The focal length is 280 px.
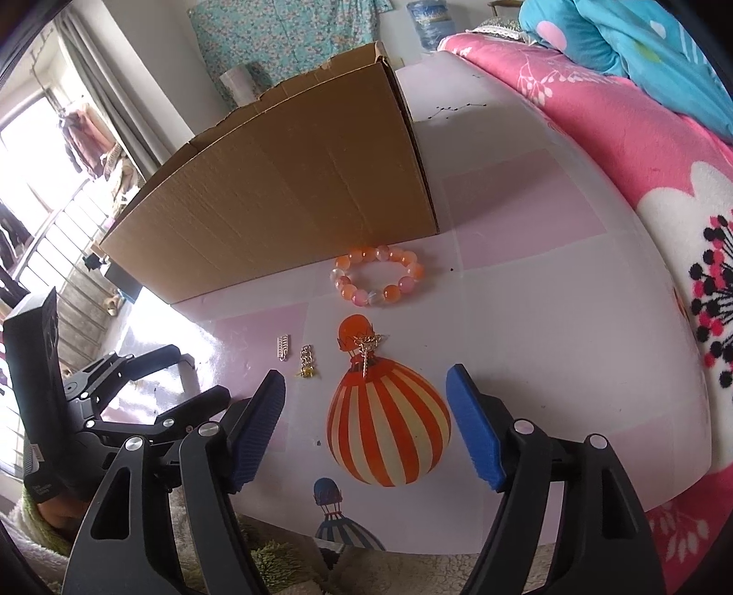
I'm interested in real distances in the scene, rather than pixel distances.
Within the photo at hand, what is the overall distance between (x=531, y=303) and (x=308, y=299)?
0.442ft

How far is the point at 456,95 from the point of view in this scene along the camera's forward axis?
0.278 m

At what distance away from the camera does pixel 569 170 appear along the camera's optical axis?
0.487 ft

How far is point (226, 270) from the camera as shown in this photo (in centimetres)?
20.9

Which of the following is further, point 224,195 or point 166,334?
point 166,334

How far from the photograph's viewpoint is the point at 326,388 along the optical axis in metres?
0.143

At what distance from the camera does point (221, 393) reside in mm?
153

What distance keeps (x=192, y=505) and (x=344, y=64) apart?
0.361 m

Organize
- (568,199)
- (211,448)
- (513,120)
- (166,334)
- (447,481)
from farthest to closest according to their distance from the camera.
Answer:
(166,334), (513,120), (568,199), (447,481), (211,448)

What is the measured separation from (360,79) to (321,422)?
0.163 meters

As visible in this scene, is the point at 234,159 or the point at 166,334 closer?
the point at 234,159

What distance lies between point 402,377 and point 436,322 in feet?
0.109

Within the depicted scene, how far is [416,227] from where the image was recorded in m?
0.166

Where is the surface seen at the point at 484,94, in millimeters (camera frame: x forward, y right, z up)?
(252, 150, 257)

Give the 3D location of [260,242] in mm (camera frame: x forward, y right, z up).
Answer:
(182, -70, 41)

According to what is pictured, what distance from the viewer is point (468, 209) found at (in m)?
0.172

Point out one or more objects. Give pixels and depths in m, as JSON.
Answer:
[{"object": "thin earring", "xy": [365, 352], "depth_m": 0.145}]

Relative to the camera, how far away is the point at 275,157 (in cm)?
12.6
